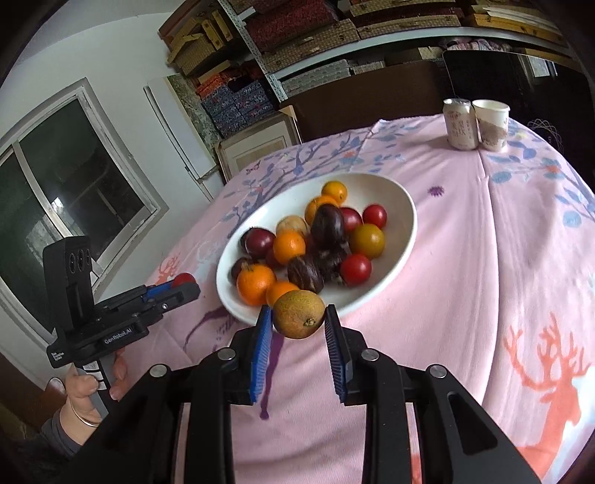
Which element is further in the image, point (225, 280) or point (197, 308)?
point (197, 308)

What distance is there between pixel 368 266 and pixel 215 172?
5.305ft

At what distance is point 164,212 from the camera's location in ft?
4.083

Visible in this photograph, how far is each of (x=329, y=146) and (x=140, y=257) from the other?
1.162m

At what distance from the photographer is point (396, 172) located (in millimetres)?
342

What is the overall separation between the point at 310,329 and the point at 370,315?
10.1cm

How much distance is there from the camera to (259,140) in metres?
1.277

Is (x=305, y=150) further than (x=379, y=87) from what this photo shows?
No

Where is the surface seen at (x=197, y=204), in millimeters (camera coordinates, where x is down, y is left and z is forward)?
(-338, 700, 1438)

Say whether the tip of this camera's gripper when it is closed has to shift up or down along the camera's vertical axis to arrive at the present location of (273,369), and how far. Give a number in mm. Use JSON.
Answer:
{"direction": "down", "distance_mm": 72}

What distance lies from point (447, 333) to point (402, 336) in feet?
0.127

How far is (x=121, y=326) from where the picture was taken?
128mm

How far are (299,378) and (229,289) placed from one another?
0.140m

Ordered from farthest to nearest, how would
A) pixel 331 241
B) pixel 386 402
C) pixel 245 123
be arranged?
pixel 245 123 → pixel 331 241 → pixel 386 402

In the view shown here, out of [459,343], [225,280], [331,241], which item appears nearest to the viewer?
[459,343]

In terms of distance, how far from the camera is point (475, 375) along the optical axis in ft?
0.365

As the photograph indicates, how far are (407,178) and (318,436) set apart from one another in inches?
13.80

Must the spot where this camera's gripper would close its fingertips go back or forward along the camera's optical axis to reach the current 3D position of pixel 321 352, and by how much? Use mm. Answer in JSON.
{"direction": "forward", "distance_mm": 61}

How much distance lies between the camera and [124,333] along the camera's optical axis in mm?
129

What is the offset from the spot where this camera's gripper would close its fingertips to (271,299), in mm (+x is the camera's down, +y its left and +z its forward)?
(6, 28, 84)

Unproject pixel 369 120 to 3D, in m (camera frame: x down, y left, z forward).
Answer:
(-0.686, -0.362, 0.999)

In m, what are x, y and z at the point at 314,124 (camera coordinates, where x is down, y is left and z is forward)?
(-0.723, -0.084, 1.132)

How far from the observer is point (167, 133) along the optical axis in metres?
1.179

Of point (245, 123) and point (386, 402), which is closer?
point (386, 402)

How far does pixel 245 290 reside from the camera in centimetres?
23.5

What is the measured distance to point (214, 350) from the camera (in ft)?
0.796

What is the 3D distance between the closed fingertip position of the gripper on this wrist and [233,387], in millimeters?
70
